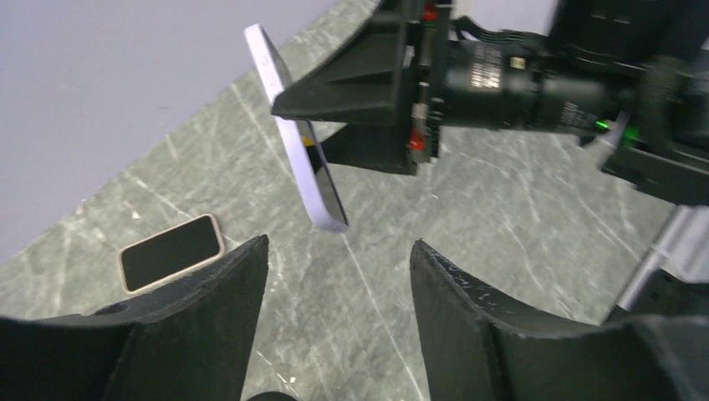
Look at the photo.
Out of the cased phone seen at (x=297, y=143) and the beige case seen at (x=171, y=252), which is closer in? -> the cased phone
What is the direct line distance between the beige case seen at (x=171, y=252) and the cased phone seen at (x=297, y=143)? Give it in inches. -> 16.0 inches
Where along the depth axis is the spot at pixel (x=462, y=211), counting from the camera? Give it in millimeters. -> 550 millimeters
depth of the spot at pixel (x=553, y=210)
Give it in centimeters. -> 54.5 centimeters
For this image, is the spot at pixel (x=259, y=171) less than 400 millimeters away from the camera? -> no
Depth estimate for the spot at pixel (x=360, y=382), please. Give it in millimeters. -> 464 millimeters
